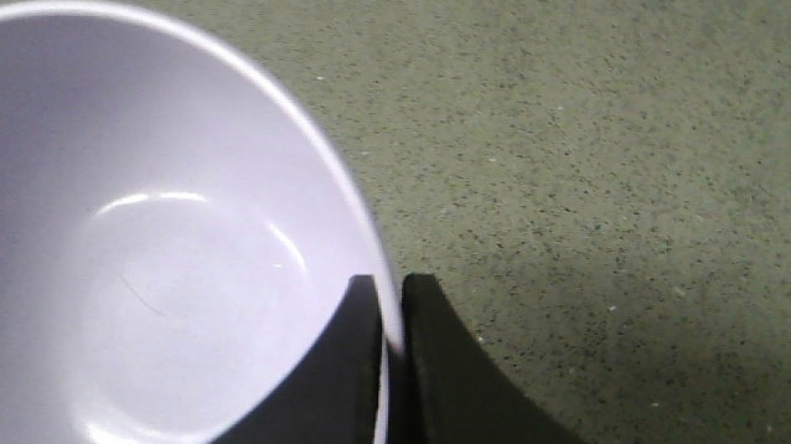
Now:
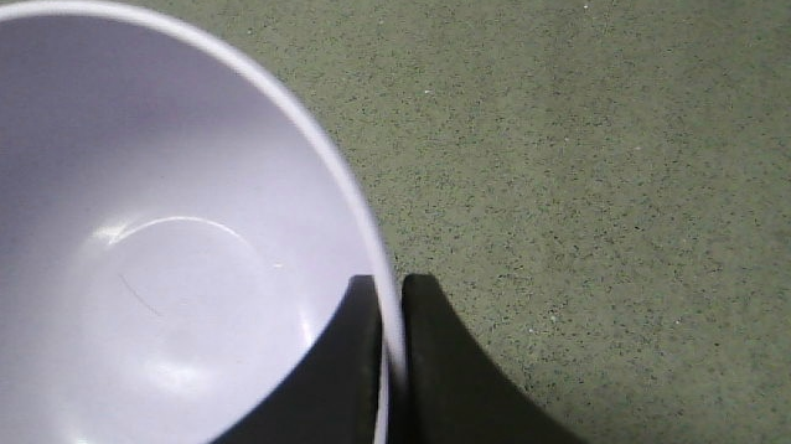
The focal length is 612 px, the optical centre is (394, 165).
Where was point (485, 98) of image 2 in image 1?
[383, 76]
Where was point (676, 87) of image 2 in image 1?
[599, 21]
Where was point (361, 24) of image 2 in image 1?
[240, 8]
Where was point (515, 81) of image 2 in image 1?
[415, 48]
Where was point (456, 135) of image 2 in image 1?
[355, 128]
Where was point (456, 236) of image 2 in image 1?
hidden
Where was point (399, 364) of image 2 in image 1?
moved
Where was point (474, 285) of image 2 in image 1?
hidden
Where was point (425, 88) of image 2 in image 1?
[316, 75]
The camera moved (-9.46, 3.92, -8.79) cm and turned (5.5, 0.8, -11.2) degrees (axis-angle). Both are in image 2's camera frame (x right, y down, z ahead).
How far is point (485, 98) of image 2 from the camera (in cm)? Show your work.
Match in image 1: (383, 76)
Lens distortion: small
Corrected for the turn = (383, 76) rotated by (-5.5, -0.8, 11.2) degrees = (386, 134)
Disparity in x = 386 − 485 = -99 px
Pixels from centre = 386 − 394 = -8 px
Depth = (focal length × move right − pixels from centre × move ahead) / disparity = (612 × (-9.46) − (-8) × (-8.79)) / (-99) = (-5789.52 − 70.32) / (-99) = -5859.84 / (-99) = 59.2 cm
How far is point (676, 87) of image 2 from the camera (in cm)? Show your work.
Match in image 1: (599, 21)
Lens distortion: small
Corrected for the turn = (599, 21) rotated by (-5.5, -0.8, 11.2) degrees = (605, 123)
Disparity in x = 605 − 676 = -71 px
Pixels from centre = 605 − 394 = 211 px
Depth = (focal length × move right − pixels from centre × move ahead) / disparity = (612 × (-9.46) − 211 × (-8.79)) / (-71) = (-5789.52 − (-1854.69)) / (-71) = -3934.83 / (-71) = 55.4 cm
